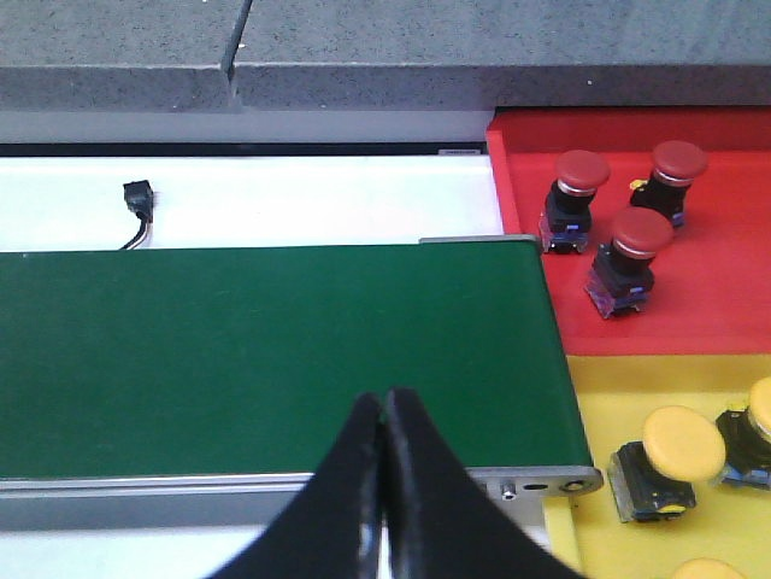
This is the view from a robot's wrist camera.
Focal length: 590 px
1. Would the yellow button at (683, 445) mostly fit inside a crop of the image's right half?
yes
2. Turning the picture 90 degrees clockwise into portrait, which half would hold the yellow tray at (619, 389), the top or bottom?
bottom
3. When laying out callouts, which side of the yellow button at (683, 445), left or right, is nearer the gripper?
left
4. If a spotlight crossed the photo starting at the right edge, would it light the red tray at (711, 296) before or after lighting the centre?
before
